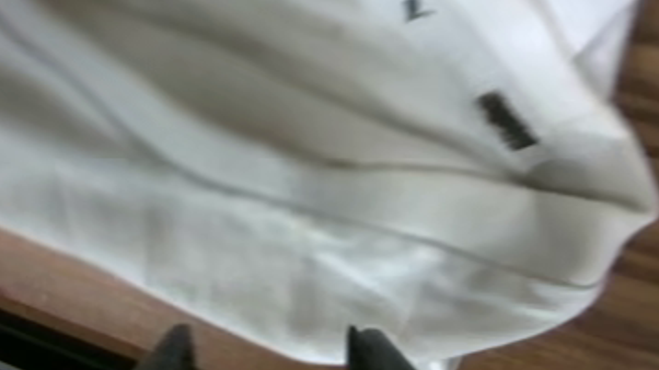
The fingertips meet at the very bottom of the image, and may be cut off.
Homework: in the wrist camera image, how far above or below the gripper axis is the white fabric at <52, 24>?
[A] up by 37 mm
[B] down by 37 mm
[A]
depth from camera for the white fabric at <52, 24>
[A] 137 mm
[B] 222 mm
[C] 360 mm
[A]
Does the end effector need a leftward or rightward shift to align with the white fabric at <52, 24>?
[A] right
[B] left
[B]
